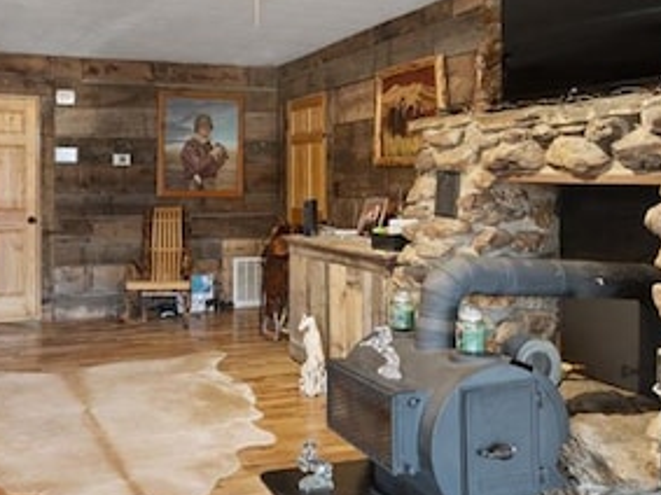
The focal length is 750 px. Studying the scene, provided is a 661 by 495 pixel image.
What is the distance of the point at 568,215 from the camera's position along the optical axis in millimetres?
3758

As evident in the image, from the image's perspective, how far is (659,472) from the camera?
2581mm

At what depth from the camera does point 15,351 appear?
18.1 feet

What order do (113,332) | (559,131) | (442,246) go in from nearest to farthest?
(559,131)
(442,246)
(113,332)

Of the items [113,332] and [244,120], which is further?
[244,120]

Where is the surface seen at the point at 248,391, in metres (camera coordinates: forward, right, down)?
(4.56, -0.52, 0.89)

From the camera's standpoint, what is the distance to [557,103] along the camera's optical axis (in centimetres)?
340

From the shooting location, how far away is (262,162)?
7.62 m

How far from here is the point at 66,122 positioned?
22.6ft

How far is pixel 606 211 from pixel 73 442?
8.99ft

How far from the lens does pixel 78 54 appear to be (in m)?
6.75

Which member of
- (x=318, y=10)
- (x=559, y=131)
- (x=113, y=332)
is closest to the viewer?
(x=559, y=131)

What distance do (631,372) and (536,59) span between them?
1489 millimetres

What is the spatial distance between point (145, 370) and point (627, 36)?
3.49 m

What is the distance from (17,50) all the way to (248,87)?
2.22 meters

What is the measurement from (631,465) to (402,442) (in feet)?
2.70

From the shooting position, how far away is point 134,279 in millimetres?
6824

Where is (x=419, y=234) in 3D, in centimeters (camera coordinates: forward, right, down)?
(401, 46, -7)

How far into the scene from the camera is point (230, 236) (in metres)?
7.62

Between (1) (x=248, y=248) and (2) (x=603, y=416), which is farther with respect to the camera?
(1) (x=248, y=248)

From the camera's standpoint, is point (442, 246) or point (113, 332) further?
point (113, 332)

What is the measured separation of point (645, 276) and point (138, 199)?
5.22 metres

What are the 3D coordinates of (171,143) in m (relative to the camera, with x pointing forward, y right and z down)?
(7.26, -1.58, -1.03)
